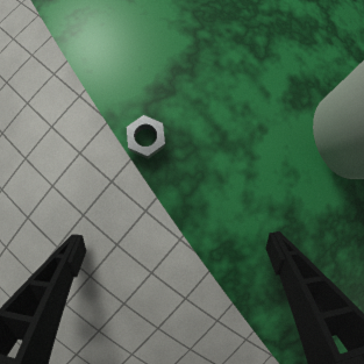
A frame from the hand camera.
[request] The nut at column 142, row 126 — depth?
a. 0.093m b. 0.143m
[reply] b
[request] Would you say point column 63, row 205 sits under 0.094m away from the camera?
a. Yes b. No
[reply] b
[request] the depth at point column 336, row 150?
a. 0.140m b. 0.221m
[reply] a
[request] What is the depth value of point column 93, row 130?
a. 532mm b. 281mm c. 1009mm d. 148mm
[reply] d
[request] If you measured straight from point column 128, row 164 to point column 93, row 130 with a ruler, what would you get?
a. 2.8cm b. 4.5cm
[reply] a
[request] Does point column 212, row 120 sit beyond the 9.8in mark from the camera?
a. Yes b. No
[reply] b
